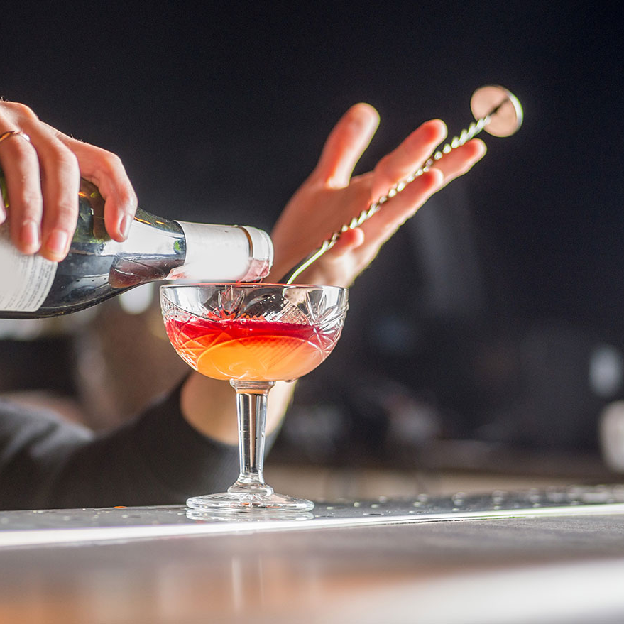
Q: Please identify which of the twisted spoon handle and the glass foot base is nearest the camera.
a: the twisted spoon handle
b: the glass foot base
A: b
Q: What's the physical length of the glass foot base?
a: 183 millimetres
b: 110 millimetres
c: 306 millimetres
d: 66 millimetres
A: d
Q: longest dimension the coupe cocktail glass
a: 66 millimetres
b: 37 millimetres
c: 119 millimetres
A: c
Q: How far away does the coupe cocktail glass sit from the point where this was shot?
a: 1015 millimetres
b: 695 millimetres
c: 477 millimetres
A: b
